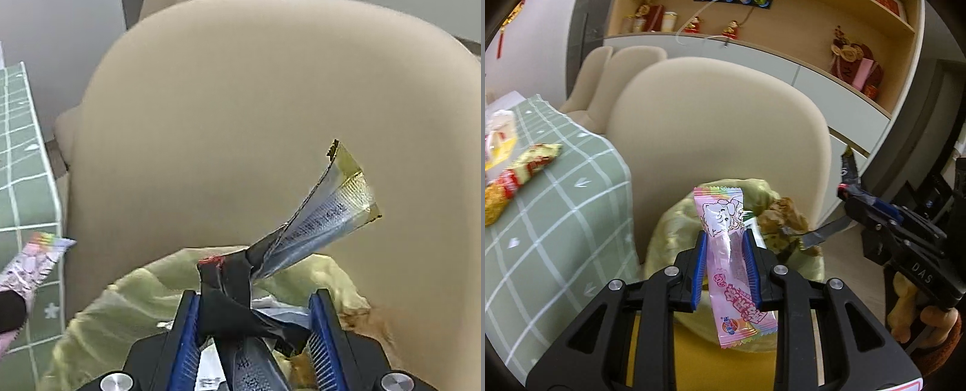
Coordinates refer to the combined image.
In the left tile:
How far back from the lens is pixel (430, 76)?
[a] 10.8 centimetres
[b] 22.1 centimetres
[b] 22.1 centimetres
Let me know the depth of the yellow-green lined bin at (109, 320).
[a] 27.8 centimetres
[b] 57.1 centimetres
[a] 27.8 centimetres
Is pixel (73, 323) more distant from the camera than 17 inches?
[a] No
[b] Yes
[a] No
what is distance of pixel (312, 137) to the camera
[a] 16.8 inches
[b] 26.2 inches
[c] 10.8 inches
[c] 10.8 inches
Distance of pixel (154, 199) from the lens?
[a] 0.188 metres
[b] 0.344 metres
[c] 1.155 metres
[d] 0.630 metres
[b] 0.344 metres
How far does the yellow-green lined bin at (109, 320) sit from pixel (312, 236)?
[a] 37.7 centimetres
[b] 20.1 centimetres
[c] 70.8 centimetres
[b] 20.1 centimetres
